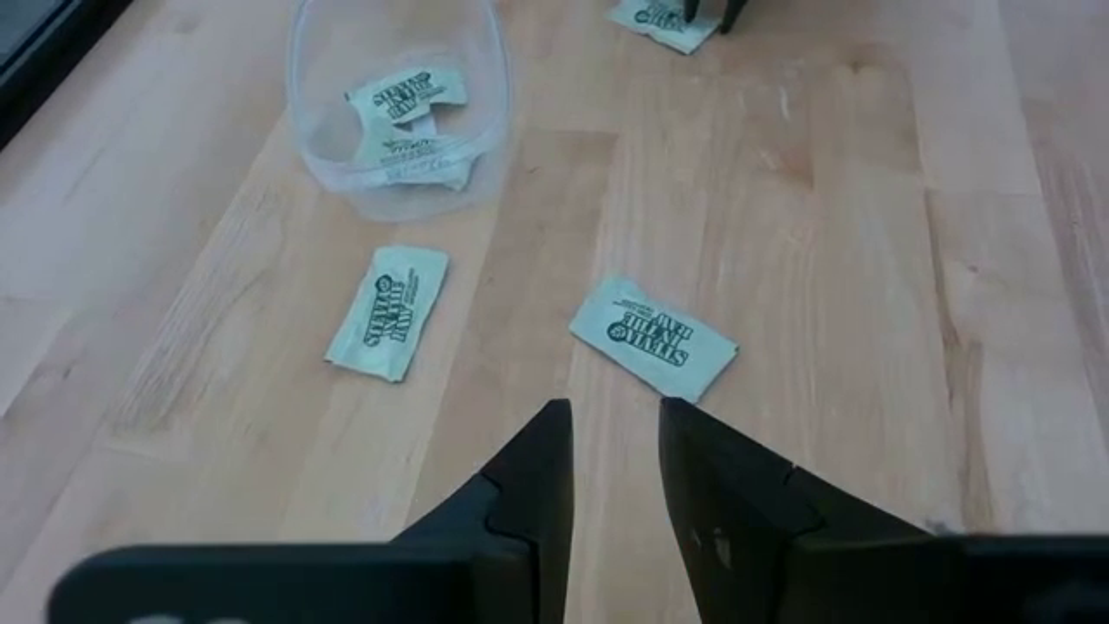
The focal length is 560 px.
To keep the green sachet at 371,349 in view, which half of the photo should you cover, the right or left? Right
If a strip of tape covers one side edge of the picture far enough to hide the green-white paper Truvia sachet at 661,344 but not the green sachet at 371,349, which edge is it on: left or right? Right
